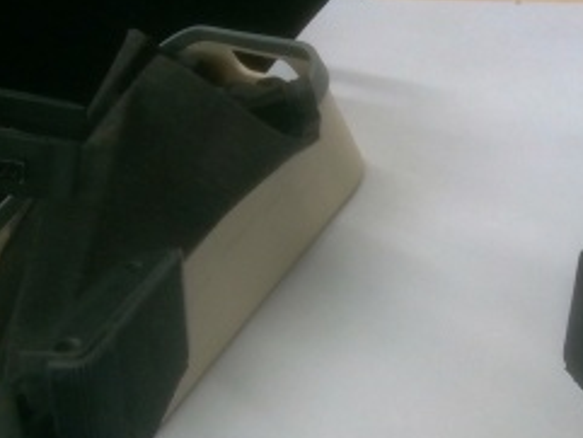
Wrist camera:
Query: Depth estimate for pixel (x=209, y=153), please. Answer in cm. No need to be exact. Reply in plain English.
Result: I'd say 24 cm.
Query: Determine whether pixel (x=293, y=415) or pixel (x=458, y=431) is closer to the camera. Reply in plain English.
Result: Looks like pixel (x=458, y=431).
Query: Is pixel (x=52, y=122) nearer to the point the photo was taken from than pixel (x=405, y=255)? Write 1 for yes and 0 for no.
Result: 1
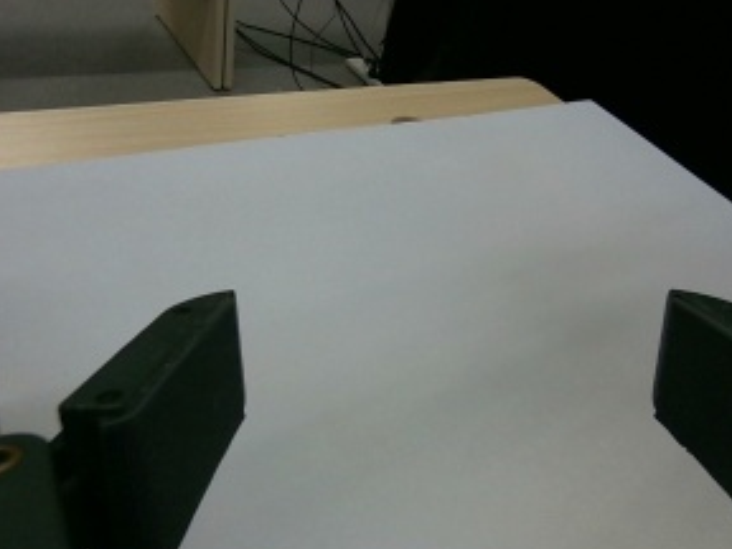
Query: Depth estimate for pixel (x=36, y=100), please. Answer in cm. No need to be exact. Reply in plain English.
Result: I'd say 156 cm.
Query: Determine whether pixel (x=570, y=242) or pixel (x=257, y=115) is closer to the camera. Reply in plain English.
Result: Looks like pixel (x=570, y=242).
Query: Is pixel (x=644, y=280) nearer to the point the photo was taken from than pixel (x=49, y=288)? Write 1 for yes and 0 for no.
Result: 0
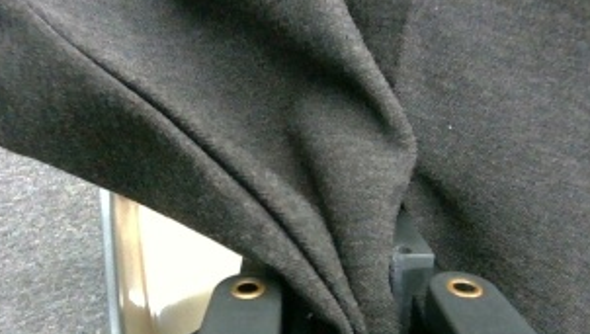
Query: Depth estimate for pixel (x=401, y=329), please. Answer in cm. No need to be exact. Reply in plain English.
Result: I'd say 8 cm.
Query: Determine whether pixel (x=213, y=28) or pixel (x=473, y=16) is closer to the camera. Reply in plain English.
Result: Looks like pixel (x=213, y=28).
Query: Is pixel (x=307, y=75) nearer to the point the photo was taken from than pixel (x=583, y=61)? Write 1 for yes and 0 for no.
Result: 1
